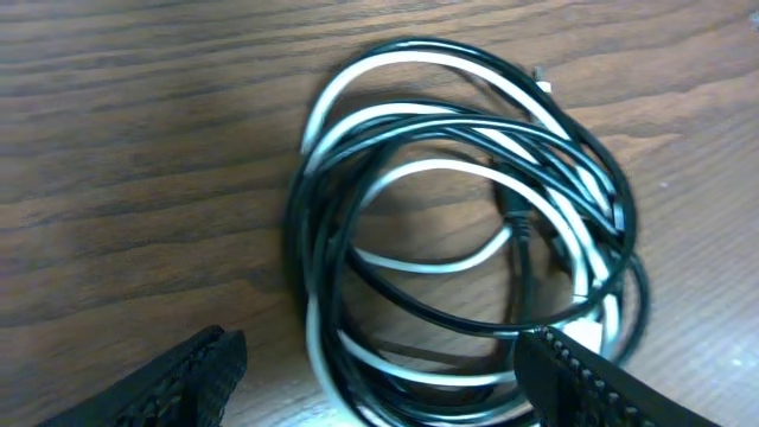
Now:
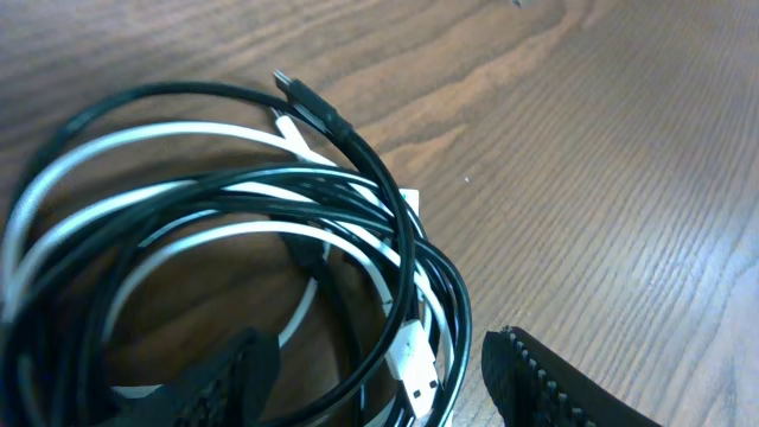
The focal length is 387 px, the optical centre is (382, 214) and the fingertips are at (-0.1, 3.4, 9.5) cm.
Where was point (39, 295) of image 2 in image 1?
[337, 161]
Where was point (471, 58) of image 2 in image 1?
[700, 73]
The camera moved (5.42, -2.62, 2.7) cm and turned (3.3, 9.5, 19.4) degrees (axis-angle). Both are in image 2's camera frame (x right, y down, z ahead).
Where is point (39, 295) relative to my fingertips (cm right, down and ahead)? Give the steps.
Same point in image 1: (337, 161)
Lens distortion: small
With the camera's turn undone = (337, 161) rotated by (-3.3, -9.5, -19.4) degrees = (260, 211)
Parallax in x = 260 − 39 = 221 px
Pixels from centre = 260 − 382 = -122 px
Depth = (focal length × move right − pixels from centre × move ahead) ÷ parallax = (387 × 5.42 − (-122) × 2.7) ÷ 221 = (2097.54 − (-329.4)) ÷ 221 = 2426.94 ÷ 221 = 11.0 cm
Right of the camera ≈ -9.9 cm
Down from the camera ≈ 2.4 cm
Offset = (right, down, depth) − fingertips = (-9.9, 2.4, 11.0) − (-0.1, 3.4, 9.5) = (-9.8, -1.0, 1.5) cm
Would the fingertips close on that exact spot? no
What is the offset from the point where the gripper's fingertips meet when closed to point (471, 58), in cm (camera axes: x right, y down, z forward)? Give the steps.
Same point in image 1: (700, 73)
Lens distortion: small
With the camera's turn undone = (700, 73) rotated by (-3.3, -9.5, -19.4) degrees = (549, 35)
Parallax in x = 549 − 471 = 78 px
Pixels from centre = 549 − 382 = 167 px
Depth = (focal length × move right − pixels from centre × move ahead) ÷ parallax = (387 × 5.42 − 167 × 2.7) ÷ 78 = (2097.54 − 450.9) ÷ 78 = 1646.64 ÷ 78 = 21.1 cm
Right of the camera = (x − centre x) × depth ÷ focal length = (471 − 382) × 21.1 ÷ 387 = 4.9 cm
Down from the camera = (y − centre y) × depth ÷ focal length = (58 − 214) × 21.1 ÷ 387 = -8.5 cm
Offset = (right, down, depth) − fingertips = (4.9, -8.5, 21.1) − (-0.1, 3.4, 9.5) = (5.0, -11.9, 11.6) cm
Would the fingertips close on that exact spot? no
